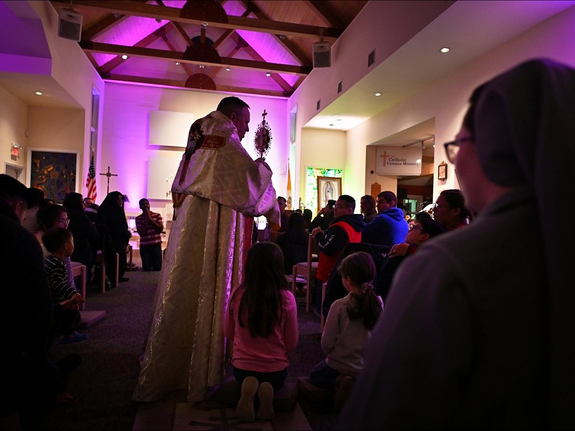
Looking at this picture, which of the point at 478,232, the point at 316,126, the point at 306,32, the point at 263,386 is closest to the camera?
the point at 478,232

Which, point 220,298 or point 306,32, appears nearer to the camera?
point 220,298

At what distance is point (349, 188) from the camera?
38.6 ft

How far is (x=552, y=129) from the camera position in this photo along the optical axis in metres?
0.62

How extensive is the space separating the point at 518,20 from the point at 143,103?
11.2 metres

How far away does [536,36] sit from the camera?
519 cm

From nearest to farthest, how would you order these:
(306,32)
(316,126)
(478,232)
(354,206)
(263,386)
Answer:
(478,232), (263,386), (354,206), (306,32), (316,126)

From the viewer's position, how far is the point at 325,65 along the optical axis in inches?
366

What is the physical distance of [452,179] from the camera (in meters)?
6.64

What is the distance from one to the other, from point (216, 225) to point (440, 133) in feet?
18.4

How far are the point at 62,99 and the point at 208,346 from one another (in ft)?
31.9

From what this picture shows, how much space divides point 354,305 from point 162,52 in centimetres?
1063

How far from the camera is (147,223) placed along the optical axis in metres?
7.77

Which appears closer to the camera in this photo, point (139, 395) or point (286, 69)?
point (139, 395)

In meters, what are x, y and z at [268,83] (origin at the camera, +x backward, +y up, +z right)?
(-14.29, 4.53, -0.65)

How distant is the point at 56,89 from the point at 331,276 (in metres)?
8.50

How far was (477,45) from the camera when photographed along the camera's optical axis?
5876mm

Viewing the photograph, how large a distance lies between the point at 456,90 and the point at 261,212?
5339 millimetres

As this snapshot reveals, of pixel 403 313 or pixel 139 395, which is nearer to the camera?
pixel 403 313

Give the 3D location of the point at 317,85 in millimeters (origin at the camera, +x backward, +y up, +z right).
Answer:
(-10802, 3369, 774)

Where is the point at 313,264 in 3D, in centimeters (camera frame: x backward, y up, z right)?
(-530, -63, 33)

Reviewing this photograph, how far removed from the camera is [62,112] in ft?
35.6

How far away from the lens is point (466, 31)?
5462mm
